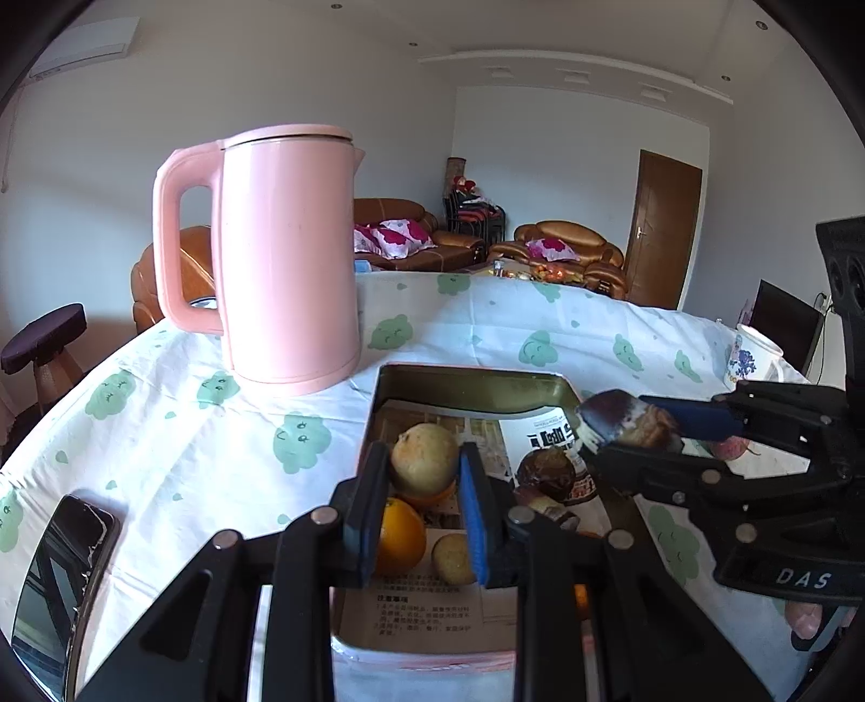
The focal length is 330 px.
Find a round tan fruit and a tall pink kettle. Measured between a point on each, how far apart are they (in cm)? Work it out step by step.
Round tan fruit: at (425, 452), depth ≈ 10.6 cm
Tall pink kettle: at (280, 183), depth ≈ 20.0 cm
Difference in the image plane ≈ 19.6 cm
Depth difference = 20.0 - 10.6 = 9.4 cm
Total distance = √(difference in the image plane² + depth difference²) = √(19.6² + 9.4²) = 21.7 cm
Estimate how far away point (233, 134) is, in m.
1.64
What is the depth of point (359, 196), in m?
2.95
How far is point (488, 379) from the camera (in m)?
0.25
